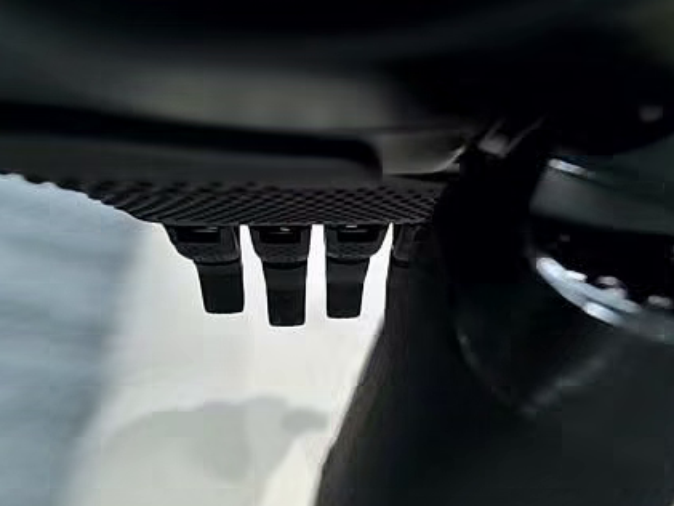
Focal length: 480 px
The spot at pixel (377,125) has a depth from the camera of 6.4 centimeters.
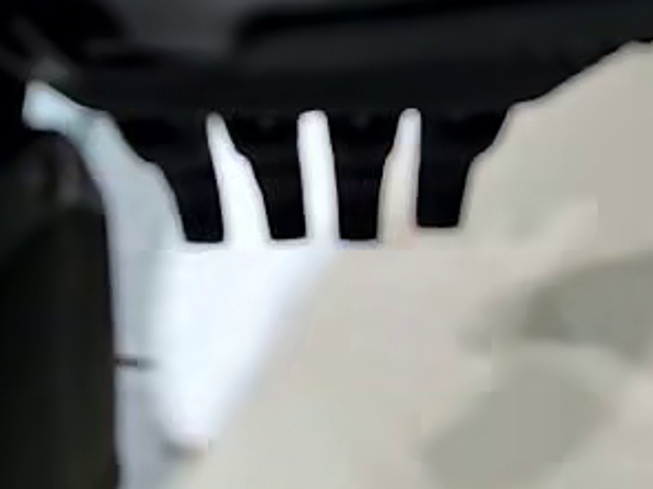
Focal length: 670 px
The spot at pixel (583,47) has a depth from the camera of 6.7 centimeters.
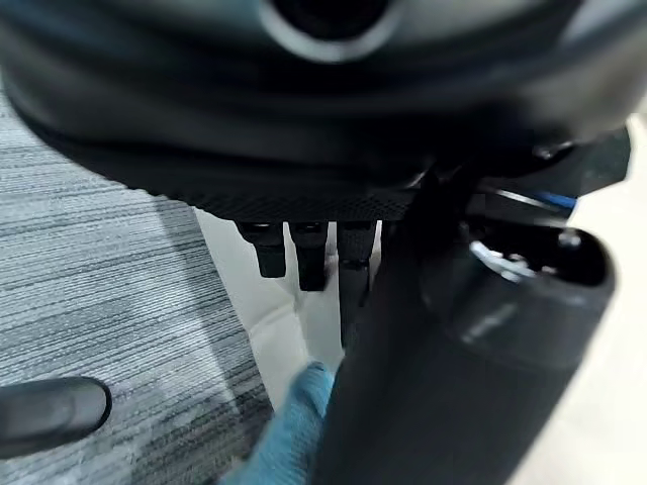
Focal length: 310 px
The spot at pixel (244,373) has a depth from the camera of 50.6 centimeters.
